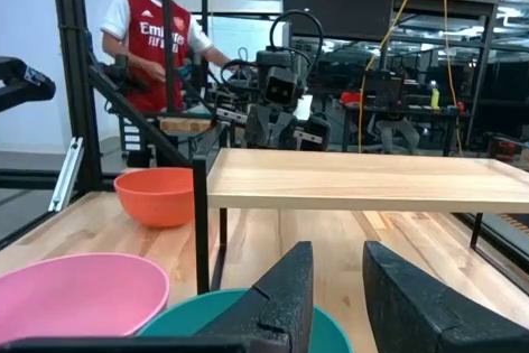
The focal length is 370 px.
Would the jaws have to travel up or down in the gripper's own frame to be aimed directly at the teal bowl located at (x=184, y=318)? Down
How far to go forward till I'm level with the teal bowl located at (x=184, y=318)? 12.3cm
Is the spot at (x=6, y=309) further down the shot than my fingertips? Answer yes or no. Yes
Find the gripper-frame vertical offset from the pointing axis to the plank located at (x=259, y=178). Down: 5.1cm
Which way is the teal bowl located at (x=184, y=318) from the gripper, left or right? Left
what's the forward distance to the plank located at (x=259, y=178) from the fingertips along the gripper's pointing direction 25.3cm
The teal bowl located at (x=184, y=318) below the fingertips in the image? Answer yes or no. Yes
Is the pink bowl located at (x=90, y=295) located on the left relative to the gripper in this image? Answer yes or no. Yes
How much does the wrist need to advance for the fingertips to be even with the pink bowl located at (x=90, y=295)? 19.5cm
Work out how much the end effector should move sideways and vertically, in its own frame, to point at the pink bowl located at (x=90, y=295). Left: 21.8cm, then down: 14.8cm
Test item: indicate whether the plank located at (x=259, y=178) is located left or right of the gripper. Left
